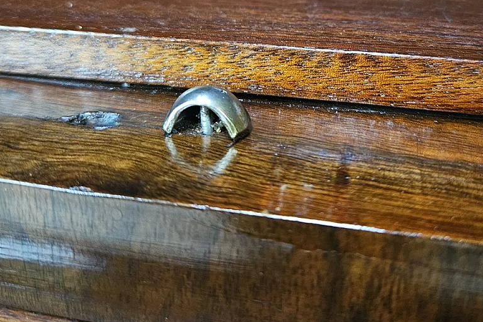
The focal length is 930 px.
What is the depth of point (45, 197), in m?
0.156
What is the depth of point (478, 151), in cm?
16.6
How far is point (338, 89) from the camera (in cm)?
17.7
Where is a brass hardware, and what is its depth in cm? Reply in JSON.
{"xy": [212, 106], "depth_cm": 16.4}
